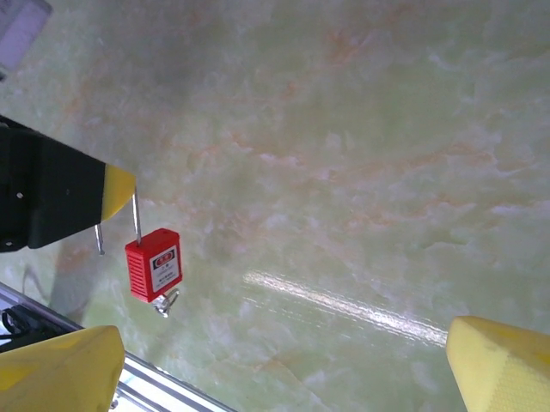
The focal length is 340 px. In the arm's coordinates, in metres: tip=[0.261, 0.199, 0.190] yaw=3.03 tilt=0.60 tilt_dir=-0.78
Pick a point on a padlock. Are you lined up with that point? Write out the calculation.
Padlock: at (153, 263)
Where the gripper would land if it went straight down: (395, 237)
Gap right in the picture ~ -0.155 m
Gap up in the picture ~ -0.014 m
Picture right, in the arm's axes = (cos(yaw), sin(yaw)) = (cos(3.03), sin(3.03)) = (-0.994, 0.111)
Picture up, in the arm's axes = (-sin(yaw), cos(yaw)) = (-0.111, -0.994)
Move = gap right * picture right + gap up * picture up = -0.155 * (-0.994, 0.111) + (-0.014) * (-0.111, -0.994) = (0.156, -0.003) m
Goal = tip + move = (0.261, 0.199) + (0.156, -0.003) = (0.417, 0.196) m
Distance to move = sqrt(0.156**2 + (-0.003)**2) = 0.156 m
Lined up (within 0.02 m)? 0.156 >= 0.02, so no
